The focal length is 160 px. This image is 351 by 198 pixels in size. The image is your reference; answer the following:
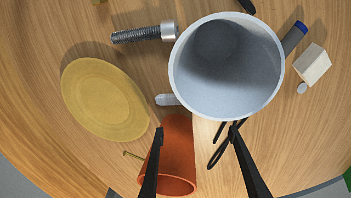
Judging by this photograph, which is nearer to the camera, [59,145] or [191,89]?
[191,89]

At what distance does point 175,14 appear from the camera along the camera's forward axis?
0.499 feet

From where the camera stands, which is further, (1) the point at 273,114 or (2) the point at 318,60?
(1) the point at 273,114

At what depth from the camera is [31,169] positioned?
0.316 metres

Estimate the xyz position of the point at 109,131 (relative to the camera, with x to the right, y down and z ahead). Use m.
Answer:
(-0.123, 0.061, 0.267)

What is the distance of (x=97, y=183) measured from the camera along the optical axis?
2.010 feet

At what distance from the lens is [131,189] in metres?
0.474

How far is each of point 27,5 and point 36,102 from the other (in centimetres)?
23.6

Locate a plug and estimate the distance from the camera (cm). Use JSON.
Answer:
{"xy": [248, 6], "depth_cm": 13.1}

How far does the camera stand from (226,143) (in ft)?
0.827

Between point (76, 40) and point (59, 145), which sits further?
point (59, 145)

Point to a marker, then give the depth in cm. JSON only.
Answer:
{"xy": [293, 37], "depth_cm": 12.8}

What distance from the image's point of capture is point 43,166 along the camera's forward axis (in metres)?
0.368

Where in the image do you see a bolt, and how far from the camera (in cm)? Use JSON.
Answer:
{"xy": [148, 33], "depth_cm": 15.1}

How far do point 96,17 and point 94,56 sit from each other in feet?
0.186

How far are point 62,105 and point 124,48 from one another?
206 millimetres

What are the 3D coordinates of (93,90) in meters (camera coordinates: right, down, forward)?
(-0.130, -0.013, 0.224)

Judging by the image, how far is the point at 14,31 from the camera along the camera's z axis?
170 millimetres

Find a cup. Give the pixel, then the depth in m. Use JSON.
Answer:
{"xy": [175, 158], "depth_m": 0.161}

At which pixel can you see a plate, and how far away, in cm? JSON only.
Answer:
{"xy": [105, 100], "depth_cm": 23.2}

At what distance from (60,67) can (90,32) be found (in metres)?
0.094

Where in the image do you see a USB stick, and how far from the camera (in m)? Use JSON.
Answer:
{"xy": [167, 99], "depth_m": 0.209}

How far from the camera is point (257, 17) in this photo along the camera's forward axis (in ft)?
0.456
